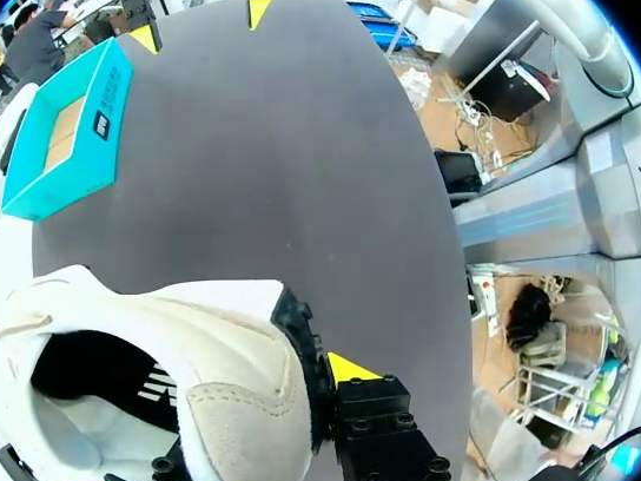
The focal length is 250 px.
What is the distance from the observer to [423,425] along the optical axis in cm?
37.7

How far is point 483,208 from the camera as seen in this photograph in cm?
68.5

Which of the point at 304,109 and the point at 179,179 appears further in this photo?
the point at 304,109

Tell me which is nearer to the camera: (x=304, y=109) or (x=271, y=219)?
(x=271, y=219)

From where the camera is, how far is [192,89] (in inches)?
16.25

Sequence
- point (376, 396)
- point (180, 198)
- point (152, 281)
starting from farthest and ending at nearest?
1. point (180, 198)
2. point (152, 281)
3. point (376, 396)

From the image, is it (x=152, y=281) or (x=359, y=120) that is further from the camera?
(x=359, y=120)

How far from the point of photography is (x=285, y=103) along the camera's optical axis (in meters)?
0.43

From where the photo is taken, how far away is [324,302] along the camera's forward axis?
1.268 ft

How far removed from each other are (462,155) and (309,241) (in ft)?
3.33

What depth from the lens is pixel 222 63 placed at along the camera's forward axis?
1.422ft

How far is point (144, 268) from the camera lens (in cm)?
34.7

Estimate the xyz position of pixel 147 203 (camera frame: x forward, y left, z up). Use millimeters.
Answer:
(364, 305, 73)

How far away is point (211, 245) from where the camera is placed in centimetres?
37.2

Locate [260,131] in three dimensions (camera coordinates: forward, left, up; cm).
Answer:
(41.7, 10.5, 20.1)

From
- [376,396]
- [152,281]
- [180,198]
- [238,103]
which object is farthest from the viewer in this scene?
[238,103]

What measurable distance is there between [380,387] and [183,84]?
24.22 inches

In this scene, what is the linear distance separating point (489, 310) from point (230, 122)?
1119 millimetres

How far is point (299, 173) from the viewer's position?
0.41 m

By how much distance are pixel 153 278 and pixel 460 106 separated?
6.862ft

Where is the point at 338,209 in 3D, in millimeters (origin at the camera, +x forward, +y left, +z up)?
(414, -31, 52)

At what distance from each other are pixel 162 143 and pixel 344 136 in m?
0.35

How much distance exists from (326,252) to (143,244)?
31.9cm
